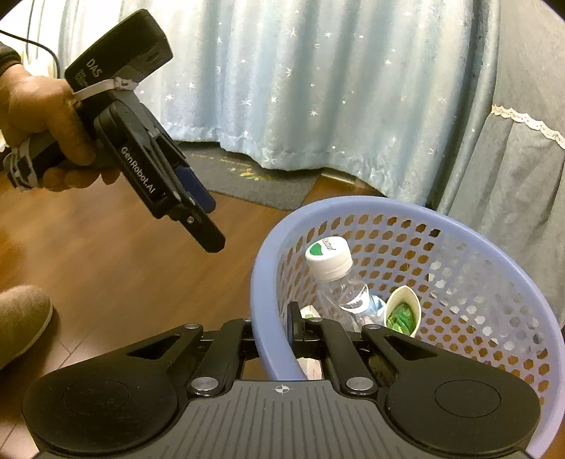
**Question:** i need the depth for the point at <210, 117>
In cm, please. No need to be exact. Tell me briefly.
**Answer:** Looks like 84 cm.

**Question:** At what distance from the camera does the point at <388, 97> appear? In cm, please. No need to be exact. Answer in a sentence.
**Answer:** That's 63 cm.

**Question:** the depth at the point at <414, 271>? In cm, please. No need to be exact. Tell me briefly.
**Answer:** Maybe 21 cm.

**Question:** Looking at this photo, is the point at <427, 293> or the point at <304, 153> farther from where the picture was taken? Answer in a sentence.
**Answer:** The point at <304, 153> is the more distant one.

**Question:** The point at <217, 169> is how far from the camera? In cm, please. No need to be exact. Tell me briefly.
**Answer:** 78 cm from the camera.

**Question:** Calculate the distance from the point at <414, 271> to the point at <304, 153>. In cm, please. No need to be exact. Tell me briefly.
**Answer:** Somewhere around 61 cm.

